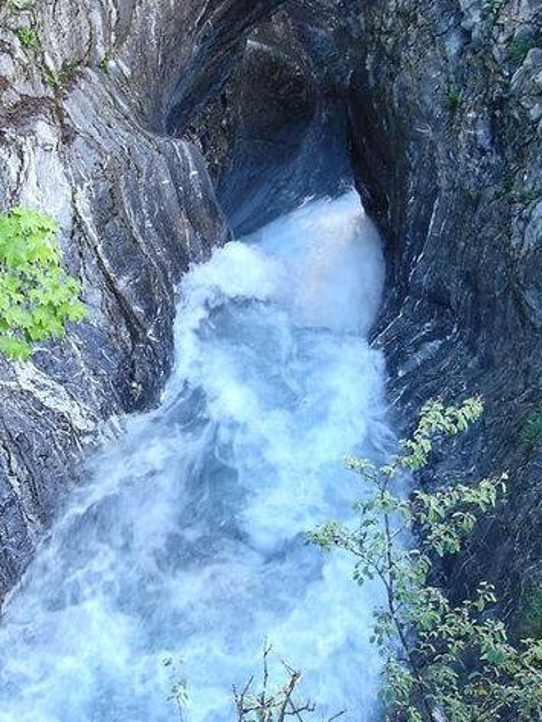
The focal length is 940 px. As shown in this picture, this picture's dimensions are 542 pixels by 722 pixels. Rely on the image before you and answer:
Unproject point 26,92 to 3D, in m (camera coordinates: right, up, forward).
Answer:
(-2.52, 2.77, 9.57)

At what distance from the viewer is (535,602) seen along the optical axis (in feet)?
21.9

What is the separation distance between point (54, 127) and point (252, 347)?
3.76m

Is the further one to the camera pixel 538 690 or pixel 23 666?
pixel 23 666

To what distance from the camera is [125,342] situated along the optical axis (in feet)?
33.7

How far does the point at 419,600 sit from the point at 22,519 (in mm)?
4622

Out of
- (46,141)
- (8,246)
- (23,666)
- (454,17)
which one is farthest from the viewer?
(454,17)

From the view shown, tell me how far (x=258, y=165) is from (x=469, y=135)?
30.6 ft

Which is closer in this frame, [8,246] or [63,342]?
[8,246]

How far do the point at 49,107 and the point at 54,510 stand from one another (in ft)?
13.8

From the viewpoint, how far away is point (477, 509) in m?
8.25

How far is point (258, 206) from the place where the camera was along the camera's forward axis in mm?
18236

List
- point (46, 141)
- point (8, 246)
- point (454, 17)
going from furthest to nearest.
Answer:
point (454, 17) → point (46, 141) → point (8, 246)

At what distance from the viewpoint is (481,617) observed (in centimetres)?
739

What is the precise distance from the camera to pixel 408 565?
5375mm

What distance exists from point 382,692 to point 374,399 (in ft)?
20.9

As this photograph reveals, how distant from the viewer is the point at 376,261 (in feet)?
45.6

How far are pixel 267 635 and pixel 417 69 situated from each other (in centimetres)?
732

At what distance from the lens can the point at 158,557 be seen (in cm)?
905

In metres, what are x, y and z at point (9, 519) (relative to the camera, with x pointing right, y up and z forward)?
(-2.43, -1.48, 8.52)

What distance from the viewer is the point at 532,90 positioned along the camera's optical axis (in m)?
9.98

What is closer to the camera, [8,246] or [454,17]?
[8,246]

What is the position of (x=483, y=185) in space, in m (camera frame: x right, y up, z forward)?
(2.31, 1.92, 10.54)
